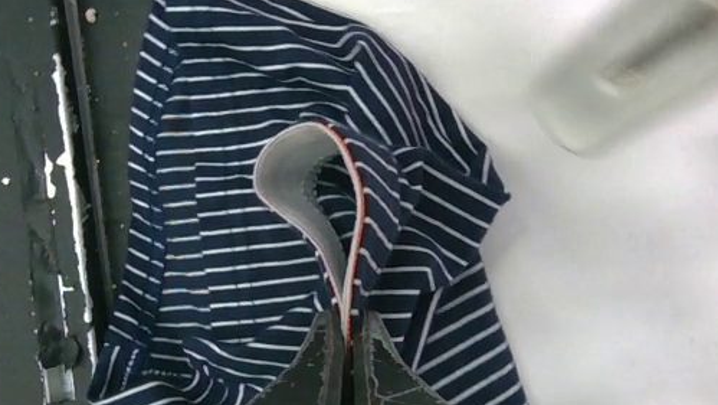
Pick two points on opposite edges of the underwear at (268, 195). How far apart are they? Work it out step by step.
Physical size ≈ 13.1 cm
Edge pixels: (131, 194), (506, 199)
Size in pixels = sqrt((506 - 131)^2 + (199 - 194)^2) = 375 px
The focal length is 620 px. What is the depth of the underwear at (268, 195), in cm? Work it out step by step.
Distance = focal length * physical size / size in pixels = 620 * 13.1 / 375 = 21.7 cm
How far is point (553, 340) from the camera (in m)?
0.214
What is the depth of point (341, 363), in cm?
10.7
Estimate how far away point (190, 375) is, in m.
0.211
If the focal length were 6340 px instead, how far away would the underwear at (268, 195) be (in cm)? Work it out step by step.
Distance = focal length * physical size / size in pixels = 6340 * 13.1 / 375 = 221.5 cm
